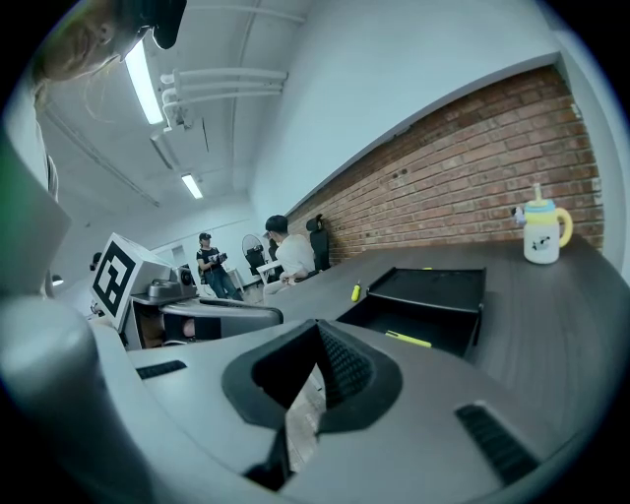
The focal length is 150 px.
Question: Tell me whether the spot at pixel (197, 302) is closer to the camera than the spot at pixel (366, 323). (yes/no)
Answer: yes

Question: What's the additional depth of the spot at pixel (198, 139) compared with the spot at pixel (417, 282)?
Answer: 1.51 m

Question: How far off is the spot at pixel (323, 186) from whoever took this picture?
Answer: 1.40 m

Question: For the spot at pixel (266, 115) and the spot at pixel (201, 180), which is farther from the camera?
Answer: the spot at pixel (201, 180)

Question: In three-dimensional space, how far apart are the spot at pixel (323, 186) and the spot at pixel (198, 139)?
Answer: 2.46 m

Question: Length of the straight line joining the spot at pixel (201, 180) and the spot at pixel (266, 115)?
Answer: 2.16 m

